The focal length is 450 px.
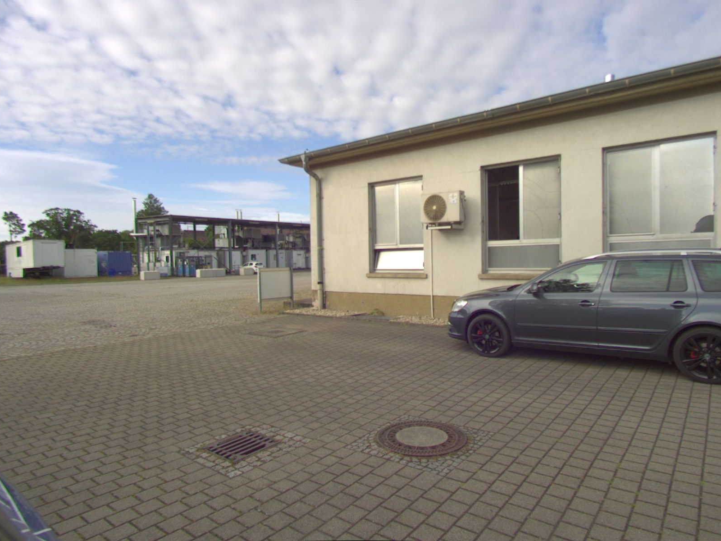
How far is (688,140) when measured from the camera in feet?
24.2

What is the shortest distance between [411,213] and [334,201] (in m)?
2.38

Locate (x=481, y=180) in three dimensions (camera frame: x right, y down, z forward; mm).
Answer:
(2567, -1848, 9511)

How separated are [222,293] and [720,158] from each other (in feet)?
67.4

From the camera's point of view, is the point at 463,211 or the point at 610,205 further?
the point at 463,211

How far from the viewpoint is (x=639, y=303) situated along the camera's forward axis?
5361 millimetres

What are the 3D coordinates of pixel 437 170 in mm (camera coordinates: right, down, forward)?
(1743, -2199, 10133)

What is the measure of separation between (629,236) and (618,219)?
0.36 m

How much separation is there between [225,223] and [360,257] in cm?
4912

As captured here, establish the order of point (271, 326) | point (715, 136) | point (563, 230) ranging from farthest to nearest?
point (271, 326) → point (563, 230) → point (715, 136)

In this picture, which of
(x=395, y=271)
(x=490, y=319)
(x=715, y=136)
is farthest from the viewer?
(x=395, y=271)

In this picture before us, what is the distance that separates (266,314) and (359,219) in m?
3.98

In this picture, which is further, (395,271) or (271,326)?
(395,271)

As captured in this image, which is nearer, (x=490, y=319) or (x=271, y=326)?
(x=490, y=319)

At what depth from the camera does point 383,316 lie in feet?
36.9

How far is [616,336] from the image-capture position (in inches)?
216

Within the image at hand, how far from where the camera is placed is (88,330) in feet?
34.5

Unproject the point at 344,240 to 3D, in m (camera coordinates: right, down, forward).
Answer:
(-0.41, -0.78, 11.92)

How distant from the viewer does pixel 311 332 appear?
925 centimetres

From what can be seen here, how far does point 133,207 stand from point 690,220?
60.1 meters

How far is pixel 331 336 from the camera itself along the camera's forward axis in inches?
342

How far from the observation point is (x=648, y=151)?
25.3 feet

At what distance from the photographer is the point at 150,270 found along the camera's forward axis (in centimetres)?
5423
